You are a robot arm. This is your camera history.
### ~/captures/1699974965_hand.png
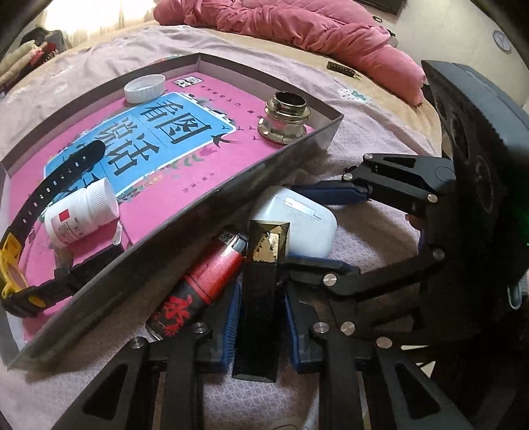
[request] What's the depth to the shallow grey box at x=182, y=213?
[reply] 8.3 centimetres
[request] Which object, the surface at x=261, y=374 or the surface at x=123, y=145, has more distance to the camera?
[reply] The surface at x=123, y=145
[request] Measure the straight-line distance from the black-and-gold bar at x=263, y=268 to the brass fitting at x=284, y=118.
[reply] 11.4 centimetres
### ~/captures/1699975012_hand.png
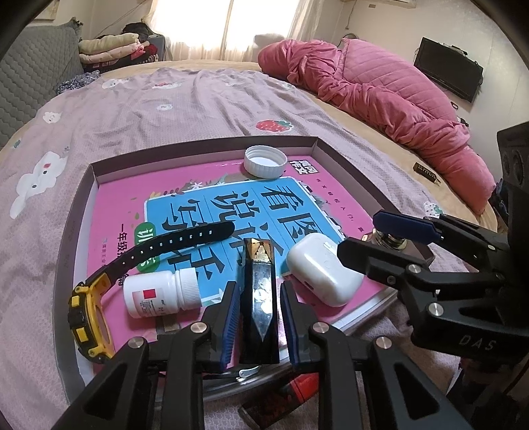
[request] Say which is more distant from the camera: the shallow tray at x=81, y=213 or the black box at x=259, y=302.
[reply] The shallow tray
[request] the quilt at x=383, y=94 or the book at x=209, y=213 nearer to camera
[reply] The book
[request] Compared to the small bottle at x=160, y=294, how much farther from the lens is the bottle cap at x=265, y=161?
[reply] 15.0 centimetres
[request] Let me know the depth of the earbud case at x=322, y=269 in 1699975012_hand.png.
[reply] 13.8 centimetres
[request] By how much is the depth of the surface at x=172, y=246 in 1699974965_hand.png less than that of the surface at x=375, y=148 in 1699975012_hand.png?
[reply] 35.2 centimetres
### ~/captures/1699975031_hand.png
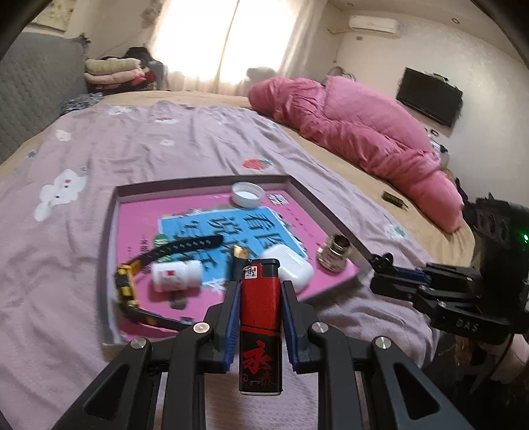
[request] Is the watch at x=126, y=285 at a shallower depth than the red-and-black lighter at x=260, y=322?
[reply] No
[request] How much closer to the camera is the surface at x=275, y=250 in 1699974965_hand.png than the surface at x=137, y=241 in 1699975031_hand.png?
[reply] 11.0 centimetres
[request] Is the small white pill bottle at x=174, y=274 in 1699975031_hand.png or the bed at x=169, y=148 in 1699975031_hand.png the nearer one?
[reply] The small white pill bottle
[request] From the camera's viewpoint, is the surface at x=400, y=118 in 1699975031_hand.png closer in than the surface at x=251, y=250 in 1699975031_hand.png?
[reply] No
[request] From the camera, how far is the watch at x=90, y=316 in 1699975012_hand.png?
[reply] 6.9 centimetres
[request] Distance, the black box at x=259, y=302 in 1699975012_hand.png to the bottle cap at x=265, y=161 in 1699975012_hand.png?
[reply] 18.0 centimetres
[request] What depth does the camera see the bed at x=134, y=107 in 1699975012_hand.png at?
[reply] 35.5 centimetres
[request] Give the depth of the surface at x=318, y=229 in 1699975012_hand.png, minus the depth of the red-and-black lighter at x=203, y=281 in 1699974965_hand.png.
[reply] 9.1 centimetres
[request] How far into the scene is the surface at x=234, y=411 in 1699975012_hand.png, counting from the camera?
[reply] 8.4 centimetres
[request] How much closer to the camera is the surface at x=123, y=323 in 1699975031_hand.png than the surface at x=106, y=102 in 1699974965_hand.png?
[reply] 3.9 centimetres
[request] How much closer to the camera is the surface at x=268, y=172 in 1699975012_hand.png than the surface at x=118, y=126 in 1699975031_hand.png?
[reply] 26.5 centimetres
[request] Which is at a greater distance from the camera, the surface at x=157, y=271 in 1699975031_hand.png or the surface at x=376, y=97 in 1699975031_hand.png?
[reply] The surface at x=376, y=97 in 1699975031_hand.png
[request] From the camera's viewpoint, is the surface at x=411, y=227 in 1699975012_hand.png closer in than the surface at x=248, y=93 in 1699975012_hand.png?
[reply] Yes
